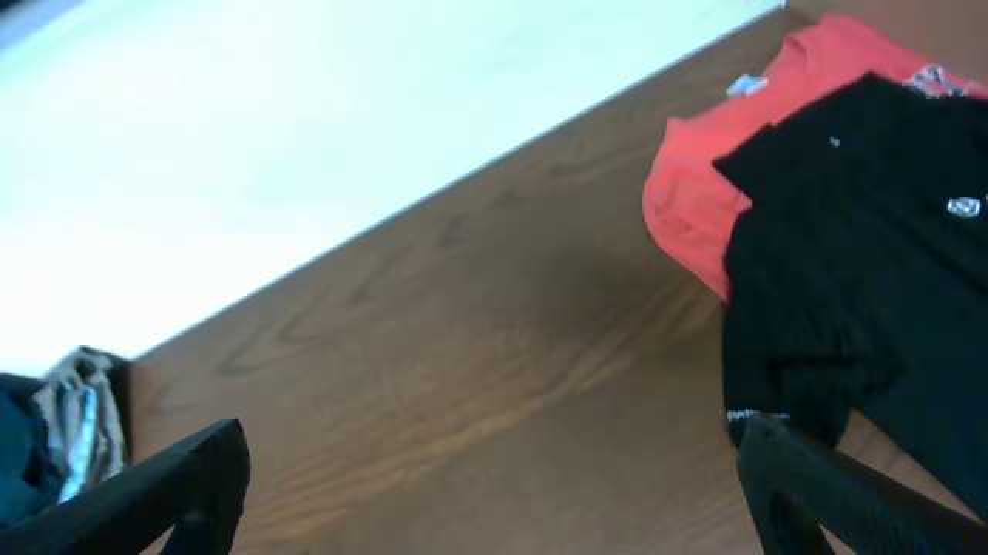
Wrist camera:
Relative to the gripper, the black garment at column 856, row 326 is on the right.
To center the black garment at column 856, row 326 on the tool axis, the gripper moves 0.302 m to the right and 0.138 m down.
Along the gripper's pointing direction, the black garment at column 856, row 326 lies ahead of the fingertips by 0.287 m.
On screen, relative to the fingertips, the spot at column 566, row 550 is lower.
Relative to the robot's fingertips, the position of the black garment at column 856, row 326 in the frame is higher.
